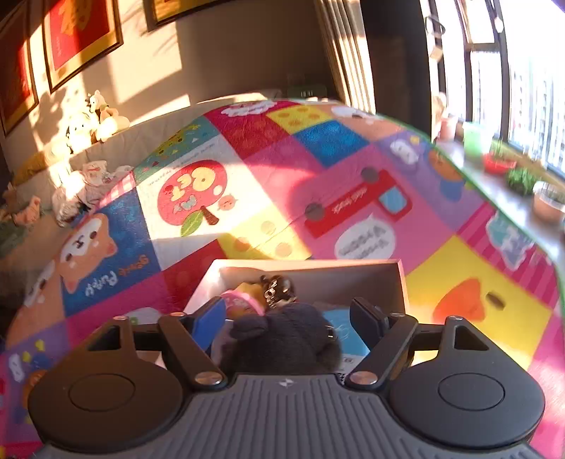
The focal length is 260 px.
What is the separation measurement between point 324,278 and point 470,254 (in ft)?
0.756

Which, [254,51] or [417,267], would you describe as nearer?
[417,267]

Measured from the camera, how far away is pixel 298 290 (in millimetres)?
261

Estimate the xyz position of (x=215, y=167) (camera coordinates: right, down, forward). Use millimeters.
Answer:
(-118, -119, 423)

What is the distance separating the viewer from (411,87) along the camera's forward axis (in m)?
0.803

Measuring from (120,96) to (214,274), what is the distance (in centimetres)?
145.8

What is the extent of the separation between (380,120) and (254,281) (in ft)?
1.271

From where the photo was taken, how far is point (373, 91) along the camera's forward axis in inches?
32.40

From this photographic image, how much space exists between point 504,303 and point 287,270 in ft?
0.911

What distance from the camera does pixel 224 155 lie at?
432 millimetres

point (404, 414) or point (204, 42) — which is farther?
point (204, 42)

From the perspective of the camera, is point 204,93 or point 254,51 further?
point 204,93

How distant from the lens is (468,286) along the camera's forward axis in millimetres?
268

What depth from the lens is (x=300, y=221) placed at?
368 mm

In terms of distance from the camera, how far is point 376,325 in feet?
0.315

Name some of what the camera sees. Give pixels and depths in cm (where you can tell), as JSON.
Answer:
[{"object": "blue card", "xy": [344, 330]}, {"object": "dark plush toy", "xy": [283, 339]}, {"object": "pink-banded toy", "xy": [244, 300], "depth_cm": 25.0}]

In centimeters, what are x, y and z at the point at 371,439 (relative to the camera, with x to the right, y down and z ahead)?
(1.6, 3.9, 3.7)

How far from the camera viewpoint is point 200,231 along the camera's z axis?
375mm
